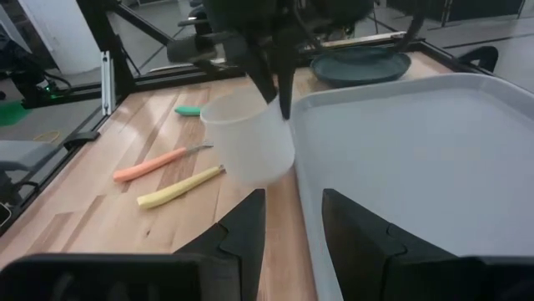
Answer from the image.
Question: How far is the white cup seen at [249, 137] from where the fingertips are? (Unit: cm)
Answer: 15.0 centimetres

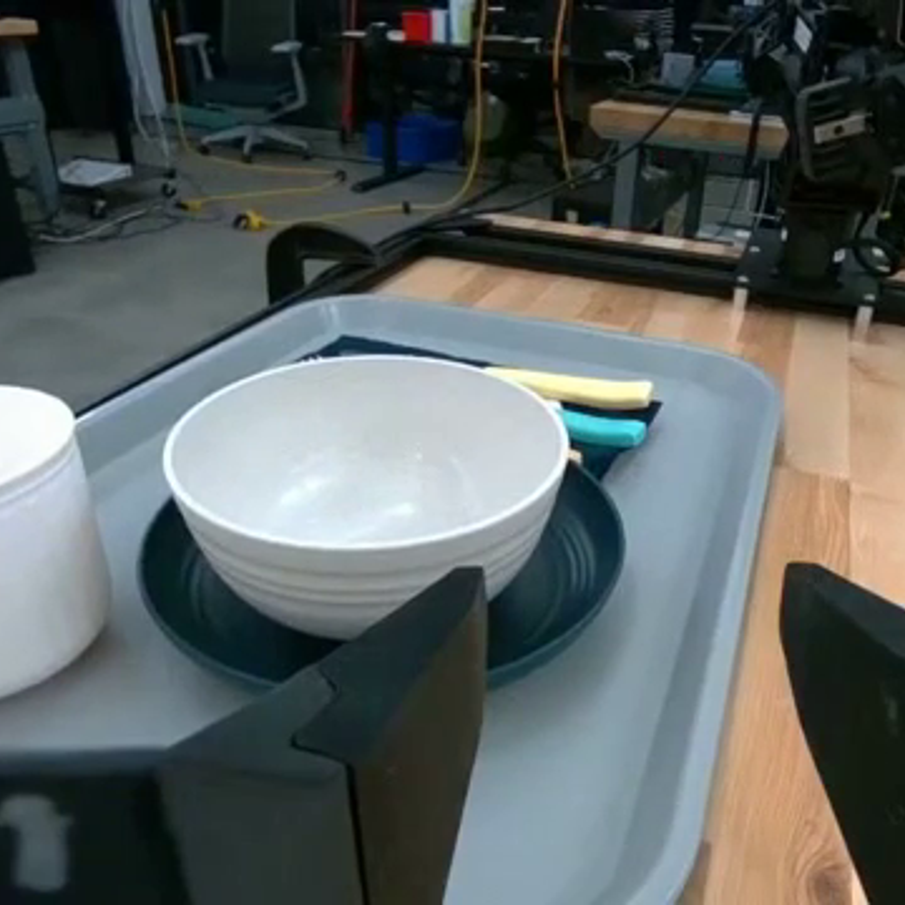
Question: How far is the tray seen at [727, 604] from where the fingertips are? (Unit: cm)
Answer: 23.5 centimetres

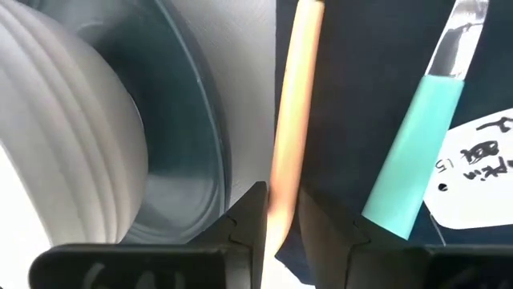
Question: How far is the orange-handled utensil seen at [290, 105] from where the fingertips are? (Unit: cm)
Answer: 3.7 centimetres

